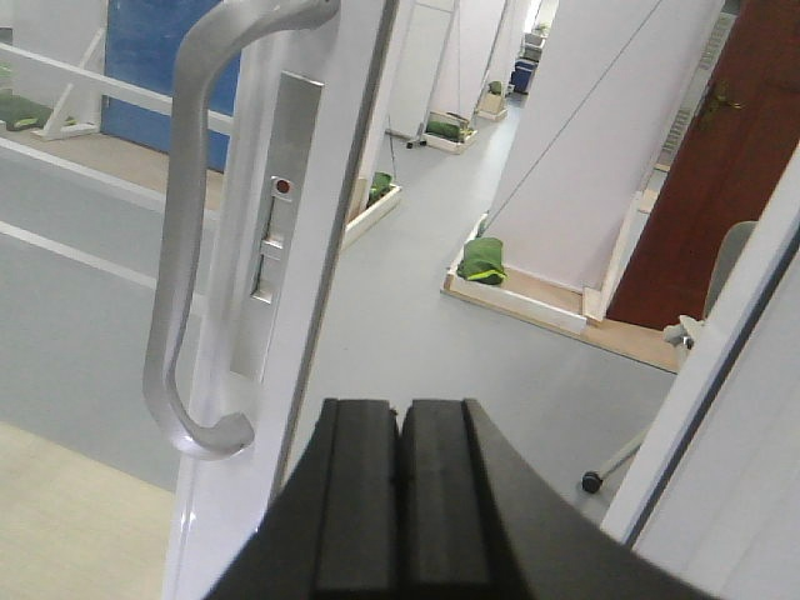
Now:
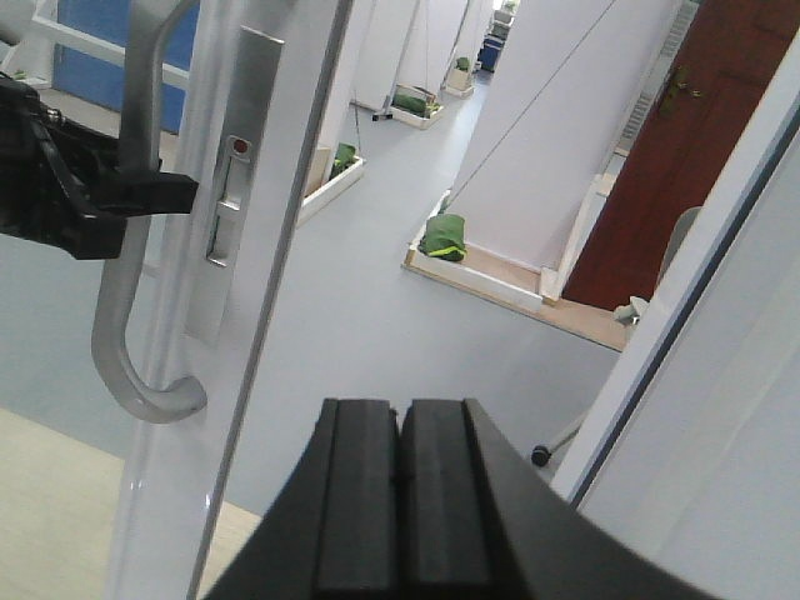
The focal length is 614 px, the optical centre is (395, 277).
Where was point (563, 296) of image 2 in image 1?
[607, 317]
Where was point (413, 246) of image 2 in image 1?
[451, 271]
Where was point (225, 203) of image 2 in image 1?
[269, 241]
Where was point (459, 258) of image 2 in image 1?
[498, 281]
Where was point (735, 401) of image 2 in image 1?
out of view
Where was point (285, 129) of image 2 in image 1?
[326, 166]
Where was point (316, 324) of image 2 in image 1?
[358, 352]
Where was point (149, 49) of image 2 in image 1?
[195, 97]
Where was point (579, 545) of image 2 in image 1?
on the gripper
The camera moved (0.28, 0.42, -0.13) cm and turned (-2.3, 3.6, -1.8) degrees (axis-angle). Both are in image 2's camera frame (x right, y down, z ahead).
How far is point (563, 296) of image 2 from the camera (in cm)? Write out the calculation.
Match in image 1: (607, 317)
Lens distortion: small
Without the rotation = (607, 317) rotated by (2.3, -3.6, 1.8) degrees = (563, 298)
Disparity in y = 298 - 296 = 2 px, too small to triangulate
Estimated depth ≈ 294.2 cm
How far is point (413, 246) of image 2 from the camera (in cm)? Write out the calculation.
Match in image 1: (451, 271)
Lens distortion: small
Without the rotation = (451, 271) rotated by (2.3, -3.6, 1.8) degrees = (413, 248)
Disparity in y = 248 - 246 = 2 px, too small to triangulate
Estimated depth ≈ 273.2 cm
